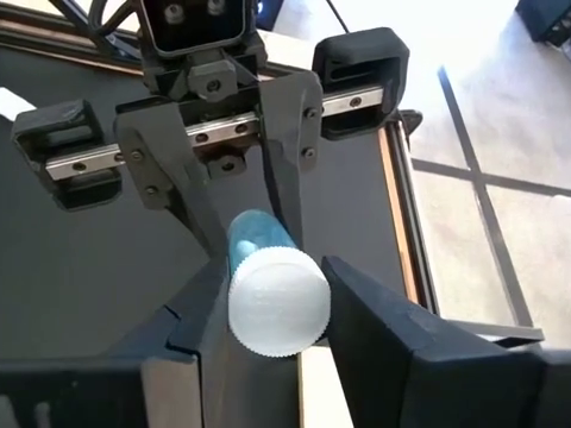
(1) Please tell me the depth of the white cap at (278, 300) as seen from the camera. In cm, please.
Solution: Approximately 9.2 centimetres
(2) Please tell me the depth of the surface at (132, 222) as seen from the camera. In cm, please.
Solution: Approximately 50.4 centimetres
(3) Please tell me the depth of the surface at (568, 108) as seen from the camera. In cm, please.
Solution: Approximately 275.7 centimetres
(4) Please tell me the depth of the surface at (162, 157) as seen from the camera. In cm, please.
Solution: Approximately 15.6 centimetres
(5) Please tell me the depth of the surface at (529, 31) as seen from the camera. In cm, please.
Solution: Approximately 323.6 centimetres
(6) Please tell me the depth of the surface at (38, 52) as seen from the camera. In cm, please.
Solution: Approximately 59.4 centimetres
